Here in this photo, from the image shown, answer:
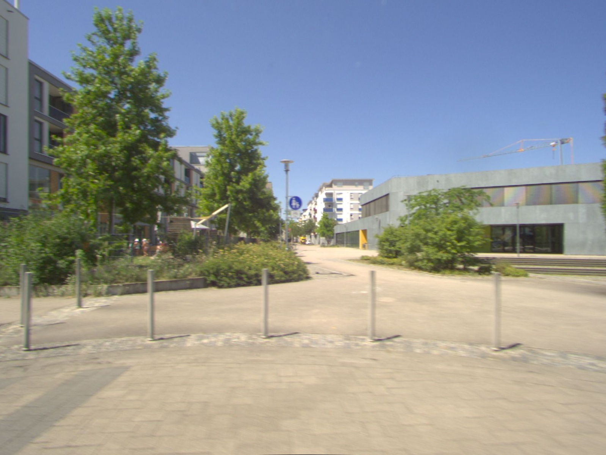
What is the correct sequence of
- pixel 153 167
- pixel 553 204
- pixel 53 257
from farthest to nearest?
pixel 553 204, pixel 153 167, pixel 53 257

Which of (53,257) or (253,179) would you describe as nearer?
(53,257)

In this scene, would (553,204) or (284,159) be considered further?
(553,204)

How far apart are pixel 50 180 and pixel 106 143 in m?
23.7

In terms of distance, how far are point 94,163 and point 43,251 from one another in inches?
135

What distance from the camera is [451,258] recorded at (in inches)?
616

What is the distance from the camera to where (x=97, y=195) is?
10565mm

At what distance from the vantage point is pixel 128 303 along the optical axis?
25.2 ft

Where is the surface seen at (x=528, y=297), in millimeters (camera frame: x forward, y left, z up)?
(8982, -5466, -1621)

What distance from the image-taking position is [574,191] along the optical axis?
35148 mm

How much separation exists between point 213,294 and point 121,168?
549cm

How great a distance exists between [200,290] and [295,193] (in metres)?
7.27

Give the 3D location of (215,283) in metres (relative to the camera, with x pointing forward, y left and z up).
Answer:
(11.40, 2.67, -1.63)

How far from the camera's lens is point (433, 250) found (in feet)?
53.6

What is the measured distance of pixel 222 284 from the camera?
36.9 ft

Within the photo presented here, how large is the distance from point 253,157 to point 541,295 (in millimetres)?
16606

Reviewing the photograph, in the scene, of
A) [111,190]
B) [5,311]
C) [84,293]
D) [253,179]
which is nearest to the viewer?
[5,311]

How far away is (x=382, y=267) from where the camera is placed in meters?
19.4

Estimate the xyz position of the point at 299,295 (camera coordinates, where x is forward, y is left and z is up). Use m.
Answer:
(8.89, 0.09, -1.57)

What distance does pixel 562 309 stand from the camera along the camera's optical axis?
743 centimetres

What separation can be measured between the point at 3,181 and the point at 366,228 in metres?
46.3

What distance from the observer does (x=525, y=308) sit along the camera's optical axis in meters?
7.46
